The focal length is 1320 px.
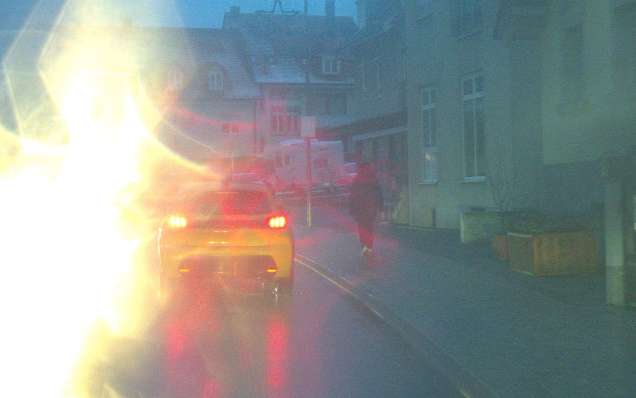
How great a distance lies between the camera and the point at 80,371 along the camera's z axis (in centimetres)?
1027

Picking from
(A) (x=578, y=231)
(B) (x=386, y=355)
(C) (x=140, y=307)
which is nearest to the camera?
(B) (x=386, y=355)

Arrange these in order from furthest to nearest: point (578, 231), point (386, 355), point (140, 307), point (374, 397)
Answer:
point (578, 231), point (140, 307), point (386, 355), point (374, 397)

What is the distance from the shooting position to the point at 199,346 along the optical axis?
1579cm

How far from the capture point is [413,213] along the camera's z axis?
124 ft

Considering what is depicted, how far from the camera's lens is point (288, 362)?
15.9m

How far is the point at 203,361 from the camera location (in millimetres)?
15823

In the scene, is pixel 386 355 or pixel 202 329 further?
pixel 202 329

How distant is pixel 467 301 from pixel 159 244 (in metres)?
3.77

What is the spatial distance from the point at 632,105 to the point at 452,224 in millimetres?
14762

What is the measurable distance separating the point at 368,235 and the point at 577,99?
18.2ft

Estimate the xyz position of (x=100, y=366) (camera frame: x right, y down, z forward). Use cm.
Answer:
(-172, 132, 1050)

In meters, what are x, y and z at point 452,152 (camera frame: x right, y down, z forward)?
(3.32, -1.14, 32.59)

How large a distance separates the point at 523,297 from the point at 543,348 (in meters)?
4.20

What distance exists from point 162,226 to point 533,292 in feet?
14.6

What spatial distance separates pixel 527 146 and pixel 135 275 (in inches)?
557

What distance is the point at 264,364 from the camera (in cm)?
1583

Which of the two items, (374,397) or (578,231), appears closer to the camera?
(374,397)

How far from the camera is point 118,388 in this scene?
31.1 ft

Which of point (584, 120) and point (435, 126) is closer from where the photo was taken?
point (584, 120)

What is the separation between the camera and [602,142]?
19106 mm

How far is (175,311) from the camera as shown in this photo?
1578cm

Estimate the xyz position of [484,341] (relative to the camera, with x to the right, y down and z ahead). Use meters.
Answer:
(1.48, 1.26, 11.77)
